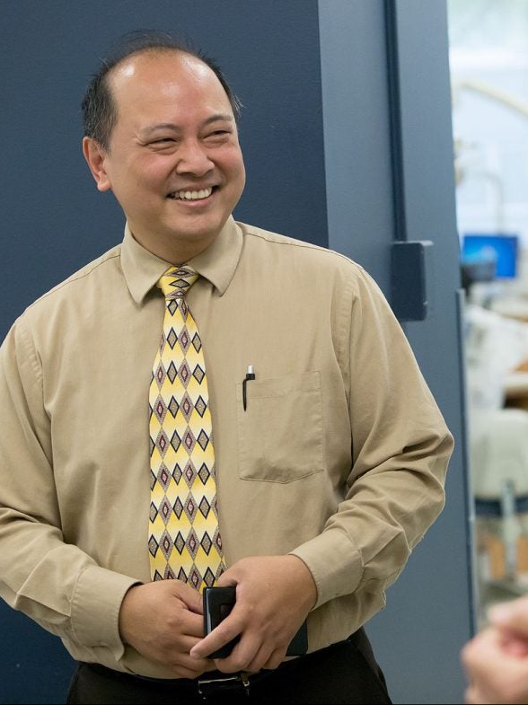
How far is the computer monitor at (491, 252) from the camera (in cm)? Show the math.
Endpoints: (461, 256), (519, 256)
Physical size ≈ 30.2 cm
Size in pixels = 519 − 461 = 58 px
Focal length ≈ 1100 px
Distance = focal length × physical size ÷ size in pixels = 1100 × 30.2 ÷ 58 = 572.8 cm
